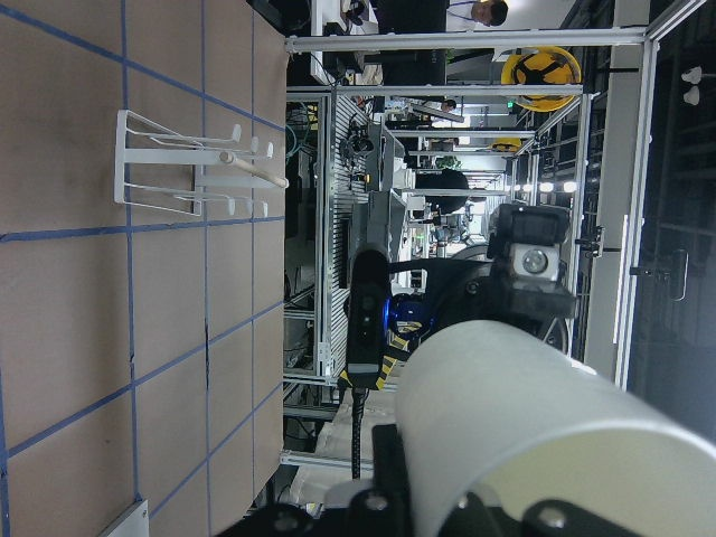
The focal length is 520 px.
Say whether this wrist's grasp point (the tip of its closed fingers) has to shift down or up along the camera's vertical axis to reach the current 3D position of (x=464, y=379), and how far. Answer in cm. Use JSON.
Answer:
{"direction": "up", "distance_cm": 2.9}

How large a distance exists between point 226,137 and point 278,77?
366 mm

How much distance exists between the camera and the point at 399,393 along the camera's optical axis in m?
0.171

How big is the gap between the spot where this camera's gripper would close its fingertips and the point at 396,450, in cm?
2.2

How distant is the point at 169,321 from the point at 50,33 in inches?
18.44

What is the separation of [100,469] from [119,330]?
0.196 m

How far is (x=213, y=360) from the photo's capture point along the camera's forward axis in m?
1.068

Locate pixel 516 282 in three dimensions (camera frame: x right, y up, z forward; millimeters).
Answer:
(56, -4, 187)

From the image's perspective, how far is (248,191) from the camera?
1.214m

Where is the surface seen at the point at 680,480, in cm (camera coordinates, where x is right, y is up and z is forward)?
(8.3, -5.4, 13.4)

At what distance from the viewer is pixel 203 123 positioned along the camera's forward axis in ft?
3.194

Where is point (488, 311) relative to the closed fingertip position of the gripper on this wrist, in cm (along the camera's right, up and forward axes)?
(4.2, 4.0, 6.2)

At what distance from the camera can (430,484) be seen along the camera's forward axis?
0.112 metres

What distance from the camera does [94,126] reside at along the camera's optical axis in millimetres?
685

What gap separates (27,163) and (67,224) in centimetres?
9.1

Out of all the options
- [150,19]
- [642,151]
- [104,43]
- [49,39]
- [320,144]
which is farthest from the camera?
[320,144]

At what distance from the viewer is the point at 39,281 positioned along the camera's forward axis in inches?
23.90

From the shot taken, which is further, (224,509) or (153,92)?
(224,509)

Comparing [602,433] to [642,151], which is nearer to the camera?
[602,433]

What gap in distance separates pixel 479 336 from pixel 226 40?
1055 millimetres

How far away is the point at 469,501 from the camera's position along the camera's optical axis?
112 mm

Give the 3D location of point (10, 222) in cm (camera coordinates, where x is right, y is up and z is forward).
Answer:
(-38.1, 5.3, 56.3)

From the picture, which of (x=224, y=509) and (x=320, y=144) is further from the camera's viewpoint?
(x=320, y=144)

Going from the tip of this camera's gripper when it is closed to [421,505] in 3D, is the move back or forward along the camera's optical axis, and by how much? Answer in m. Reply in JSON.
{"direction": "back", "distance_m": 0.048}

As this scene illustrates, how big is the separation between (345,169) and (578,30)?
1.176 metres

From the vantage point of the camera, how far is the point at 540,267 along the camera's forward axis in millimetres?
186

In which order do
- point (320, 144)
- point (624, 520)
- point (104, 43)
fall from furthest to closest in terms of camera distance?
point (320, 144), point (104, 43), point (624, 520)
